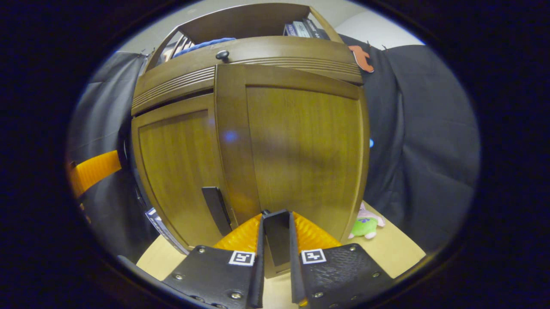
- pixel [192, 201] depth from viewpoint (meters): 0.261
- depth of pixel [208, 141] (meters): 0.227
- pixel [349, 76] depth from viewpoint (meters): 0.198
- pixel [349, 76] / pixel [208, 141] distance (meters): 0.311
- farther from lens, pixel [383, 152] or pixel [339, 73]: pixel [383, 152]
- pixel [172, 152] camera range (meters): 0.226
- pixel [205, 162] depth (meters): 0.237
